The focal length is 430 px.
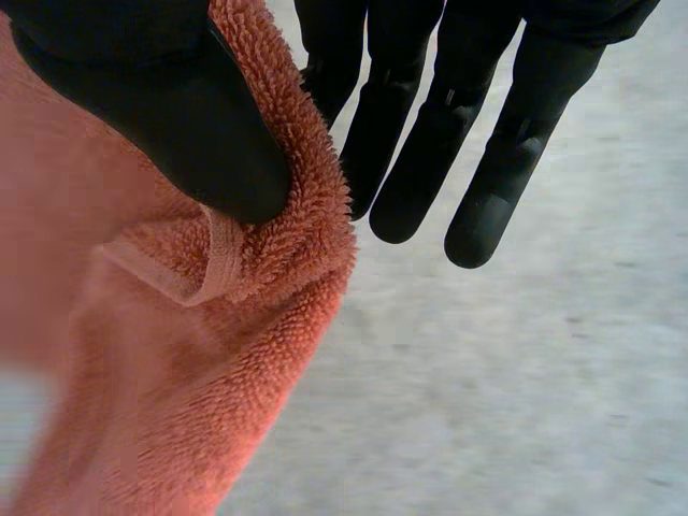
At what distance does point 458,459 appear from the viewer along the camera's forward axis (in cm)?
56.0

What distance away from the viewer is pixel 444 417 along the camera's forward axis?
0.569m

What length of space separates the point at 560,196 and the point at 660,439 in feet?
1.231

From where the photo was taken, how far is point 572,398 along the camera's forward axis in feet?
1.953

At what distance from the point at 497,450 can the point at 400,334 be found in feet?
0.664

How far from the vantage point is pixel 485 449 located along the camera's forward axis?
567mm

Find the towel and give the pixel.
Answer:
(216, 355)

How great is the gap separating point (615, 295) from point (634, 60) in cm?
41.7

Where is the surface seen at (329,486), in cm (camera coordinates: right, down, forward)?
(-1.4, 29.4, 53.4)

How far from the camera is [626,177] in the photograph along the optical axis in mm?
674

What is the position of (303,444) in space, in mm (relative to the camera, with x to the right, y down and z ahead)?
(-47, 243, 540)

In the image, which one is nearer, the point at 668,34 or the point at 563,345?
the point at 563,345

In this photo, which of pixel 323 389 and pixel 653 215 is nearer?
pixel 323 389

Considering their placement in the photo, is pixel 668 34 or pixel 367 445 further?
pixel 668 34

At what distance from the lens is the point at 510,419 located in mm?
579

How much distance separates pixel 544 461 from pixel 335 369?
0.313 metres

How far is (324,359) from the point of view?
56.5cm

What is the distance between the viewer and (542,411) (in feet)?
1.925
